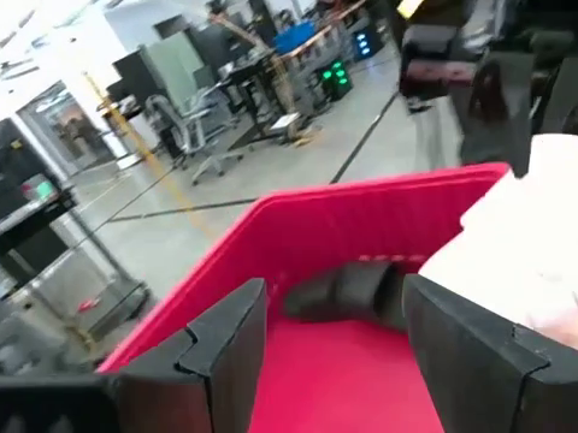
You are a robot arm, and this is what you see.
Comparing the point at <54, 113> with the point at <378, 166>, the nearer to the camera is the point at <378, 166>.
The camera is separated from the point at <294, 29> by 4.71 metres.
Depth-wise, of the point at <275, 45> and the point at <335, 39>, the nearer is the point at <275, 45>.
